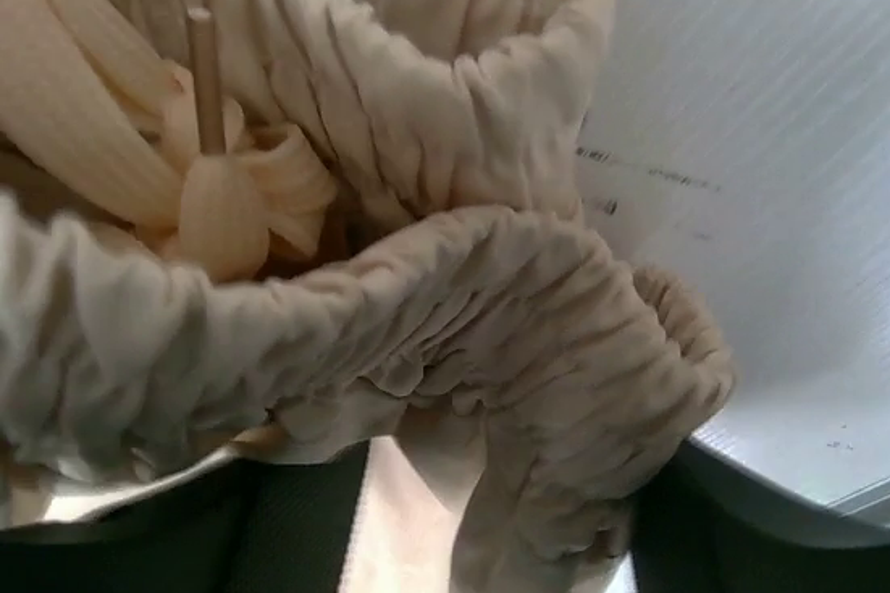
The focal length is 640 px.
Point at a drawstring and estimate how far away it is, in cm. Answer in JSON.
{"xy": [202, 76], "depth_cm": 7.4}
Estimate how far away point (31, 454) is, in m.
0.072
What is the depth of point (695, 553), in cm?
8.7
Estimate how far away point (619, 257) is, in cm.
10.9
